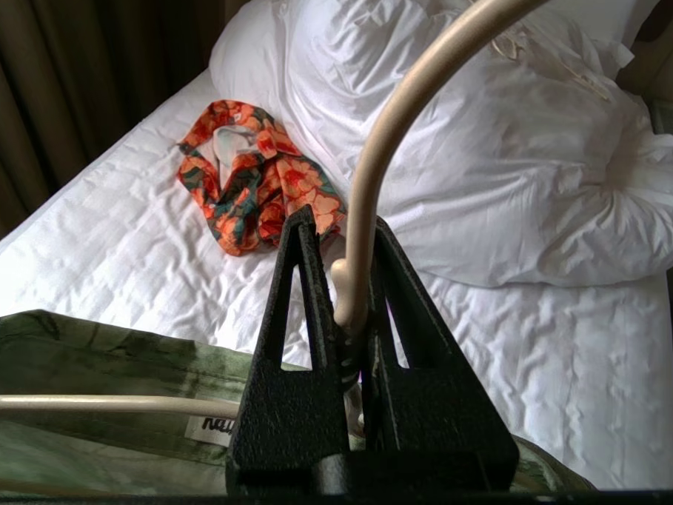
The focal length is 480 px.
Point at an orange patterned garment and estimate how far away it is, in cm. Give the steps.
Pixel: (259, 178)
Endpoints: (203, 214), (300, 151)
Apparent span = √((300 - 203)² + (214 - 151)²) = 116 px
True span ≈ 22.7 cm
Depth = focal length · true span / apparent span = 480 · 22.7 / 116 = 93.9 cm
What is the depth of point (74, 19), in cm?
155.7
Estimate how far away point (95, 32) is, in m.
1.623
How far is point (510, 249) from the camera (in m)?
0.802
